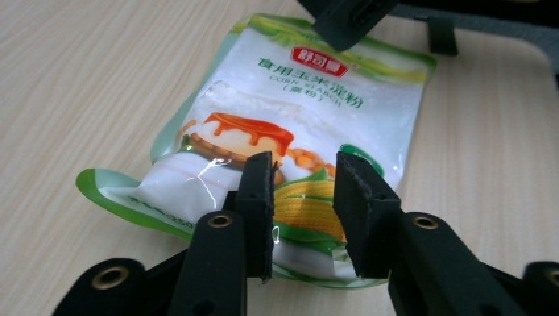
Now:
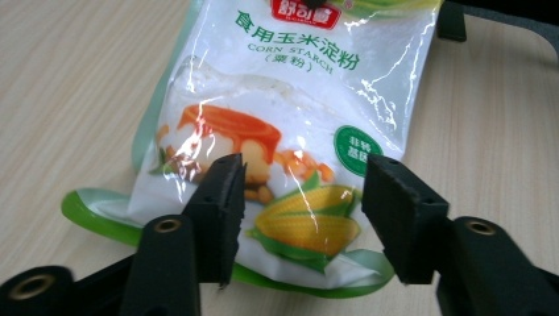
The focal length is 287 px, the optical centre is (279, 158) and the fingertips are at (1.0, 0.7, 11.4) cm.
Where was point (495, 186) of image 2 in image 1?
[497, 202]
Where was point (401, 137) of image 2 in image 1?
[398, 162]
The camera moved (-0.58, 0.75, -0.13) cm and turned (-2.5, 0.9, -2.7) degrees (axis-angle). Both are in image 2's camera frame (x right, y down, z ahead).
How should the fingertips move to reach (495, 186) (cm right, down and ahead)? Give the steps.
Match in image 1: (497, 202)
Lens distortion: small
With the camera's turn undone = (497, 202) rotated by (2.5, -0.9, 2.7) degrees = (487, 199)
Shift in y = 199 - 186 = 13 px
Pixels from centre = 199 - 158 = 41 px
Depth = (focal length · move down - pixels from centre · move ahead) / shift = (287 · 0.75 - 41 · (-0.13)) / 13 = (215.25 - (-5.33)) / 13 = 220.58 / 13 = 17.0 cm
Right of the camera = (x - centre x) · depth / focal length = (495 - 279) · 17.0 / 287 = 12.8 cm
Down from the camera = (y - centre y) · depth / focal length = (186 - 158) · 17.0 / 287 = 1.7 cm
Offset = (right, down, depth) - fingertips = (12.8, 1.7, 17.0) - (1.0, 0.7, 11.4) = (11.8, 1.0, 5.6) cm
If I closed now, would that point be between the fingertips? no
